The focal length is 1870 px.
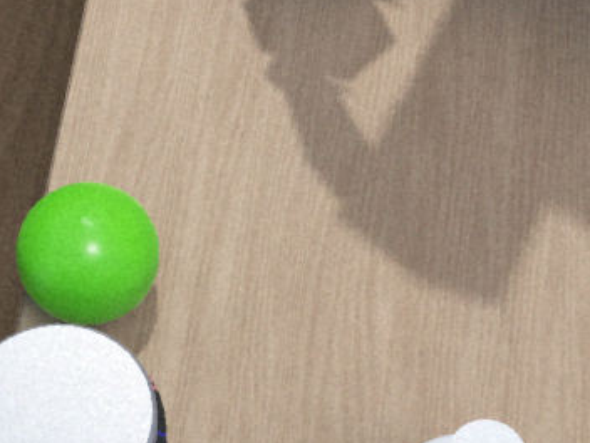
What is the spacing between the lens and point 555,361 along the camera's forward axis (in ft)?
3.050

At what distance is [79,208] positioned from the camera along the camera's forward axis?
0.879 meters

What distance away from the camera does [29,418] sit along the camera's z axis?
74.1 centimetres

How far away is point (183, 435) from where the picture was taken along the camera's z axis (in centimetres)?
90.2

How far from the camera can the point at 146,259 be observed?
2.915 feet

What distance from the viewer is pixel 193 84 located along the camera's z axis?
3.257 ft

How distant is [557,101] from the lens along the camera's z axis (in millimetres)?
999
